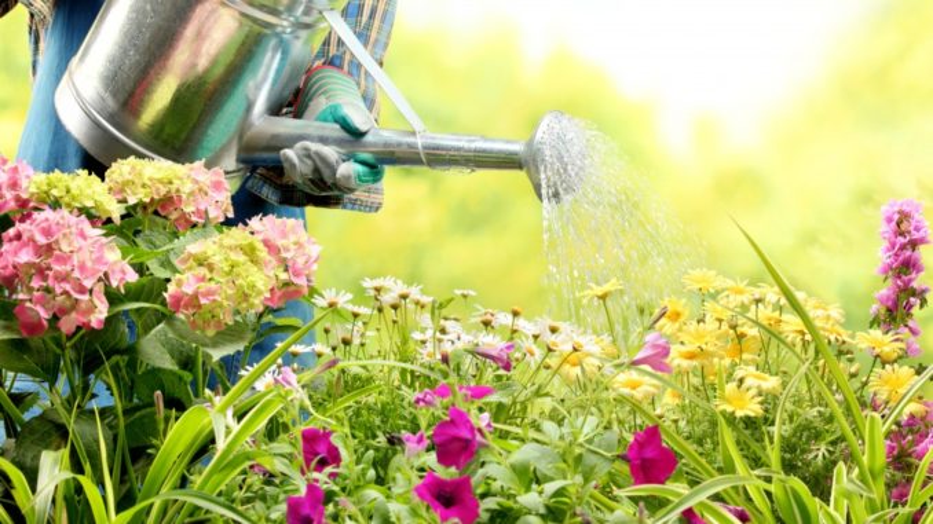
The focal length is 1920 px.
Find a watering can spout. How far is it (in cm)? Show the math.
Position in the image: (405, 147)
Opposite edges: (242, 139), (542, 156)
Span in pixels = sqrt((542 - 242)^2 + (156 - 139)^2) = 300 px
True span ≈ 30.3 cm
Distance = focal length * true span / span in pixels = 1920 * 30.3 / 300 = 193.9 cm
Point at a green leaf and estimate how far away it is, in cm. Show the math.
Position in the image: (875, 455)
Opposite edges: (871, 413), (882, 506)
Span in pixels = sqrt((882 - 871)^2 + (506 - 413)^2) = 94 px
True span ≈ 7.5 cm
Distance = focal length * true span / span in pixels = 1920 * 7.5 / 94 = 153.2 cm
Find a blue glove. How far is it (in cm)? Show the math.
Position in the image: (324, 158)
Opposite edges: (329, 194), (333, 68)
Span in pixels = sqrt((333 - 329)^2 + (194 - 68)^2) = 126 px
True span ≈ 13.0 cm
Distance = focal length * true span / span in pixels = 1920 * 13.0 / 126 = 198.1 cm
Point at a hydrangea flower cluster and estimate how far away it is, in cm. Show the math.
Position in the image: (172, 190)
Opposite edges: (106, 175), (231, 204)
Span in pixels = sqrt((231 - 106)^2 + (204 - 175)^2) = 128 px
True span ≈ 11.0 cm
Distance = focal length * true span / span in pixels = 1920 * 11.0 / 128 = 165.0 cm
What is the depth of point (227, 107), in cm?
196.9
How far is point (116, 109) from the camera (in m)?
1.947
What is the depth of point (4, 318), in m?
1.514
